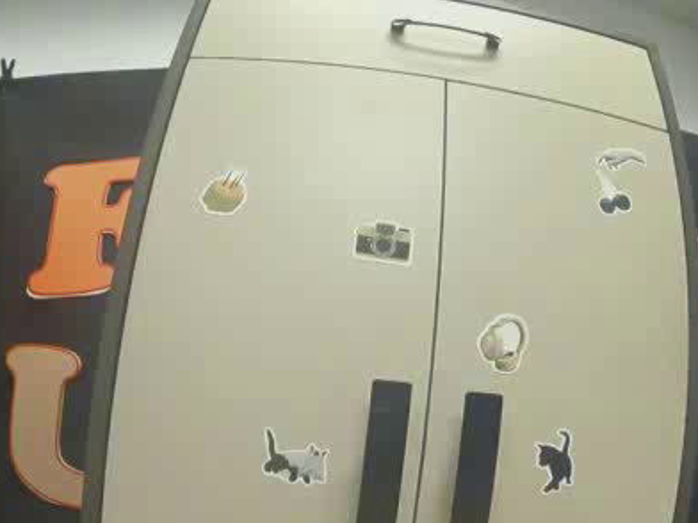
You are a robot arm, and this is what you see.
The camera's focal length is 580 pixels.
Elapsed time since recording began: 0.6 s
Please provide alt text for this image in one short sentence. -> A pale two-door cabinet decorated with assorted stickers stands before a dark backdrop with large letters.
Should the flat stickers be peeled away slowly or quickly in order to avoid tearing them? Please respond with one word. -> Slowly
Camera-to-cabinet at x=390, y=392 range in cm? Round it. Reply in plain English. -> Judging by eye, the cabinet at x=390, y=392 is 40 centimetres from the camera.
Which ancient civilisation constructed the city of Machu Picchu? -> Machu Picchu was constructed by the Inca civilisation.
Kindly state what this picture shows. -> The picture shows a tilted view of a light-coloured cabinet with dark handles and several stickers on its doors, beside a dark surface bearing large letters.
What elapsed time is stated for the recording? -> 0.6 seconds
